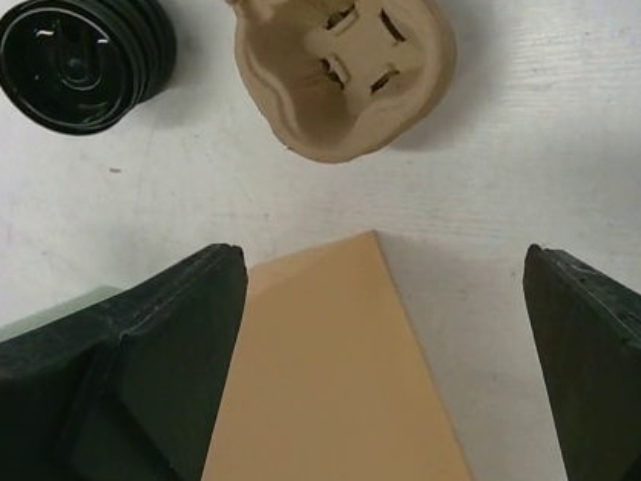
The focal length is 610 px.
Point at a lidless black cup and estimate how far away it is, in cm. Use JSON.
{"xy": [85, 51], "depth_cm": 38.3}
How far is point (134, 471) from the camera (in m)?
0.087
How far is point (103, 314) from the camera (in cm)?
9.3
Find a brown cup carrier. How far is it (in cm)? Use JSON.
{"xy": [344, 32], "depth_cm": 35.1}
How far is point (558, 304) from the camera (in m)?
0.119
